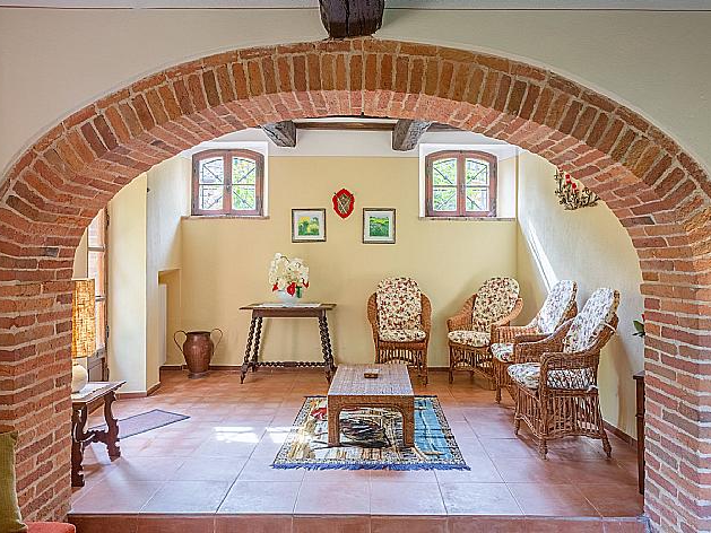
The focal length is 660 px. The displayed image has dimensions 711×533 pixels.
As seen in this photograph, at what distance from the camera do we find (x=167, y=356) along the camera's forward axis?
7.79 meters

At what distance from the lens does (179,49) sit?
10.1 feet

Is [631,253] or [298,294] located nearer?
[631,253]

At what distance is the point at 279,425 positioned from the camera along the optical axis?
5.34 meters

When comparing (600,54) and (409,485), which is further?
(409,485)

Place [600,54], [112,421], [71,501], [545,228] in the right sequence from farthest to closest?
[545,228] → [112,421] → [71,501] → [600,54]

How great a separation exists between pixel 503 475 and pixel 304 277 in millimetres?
3832

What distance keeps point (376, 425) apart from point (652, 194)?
9.66 ft

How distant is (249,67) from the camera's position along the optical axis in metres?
3.08

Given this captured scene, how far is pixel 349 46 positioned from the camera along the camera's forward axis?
3.05 m

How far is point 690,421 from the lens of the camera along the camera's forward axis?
121 inches

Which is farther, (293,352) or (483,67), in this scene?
(293,352)

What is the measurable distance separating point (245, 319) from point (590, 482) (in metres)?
4.78

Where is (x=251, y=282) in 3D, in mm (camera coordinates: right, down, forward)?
(-1248, 197, 7864)

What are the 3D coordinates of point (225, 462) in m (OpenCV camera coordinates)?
(-0.86, 1.30, 4.36)

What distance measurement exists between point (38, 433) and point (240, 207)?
195 inches

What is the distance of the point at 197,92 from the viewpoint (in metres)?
3.09

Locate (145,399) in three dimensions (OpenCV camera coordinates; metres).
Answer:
(-2.01, 1.27, 6.26)

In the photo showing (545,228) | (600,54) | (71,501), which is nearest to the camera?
(600,54)

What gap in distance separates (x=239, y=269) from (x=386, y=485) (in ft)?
14.5

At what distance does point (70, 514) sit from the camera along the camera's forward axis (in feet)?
11.4

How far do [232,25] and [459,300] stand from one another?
5.31 m

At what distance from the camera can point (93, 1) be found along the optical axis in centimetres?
304
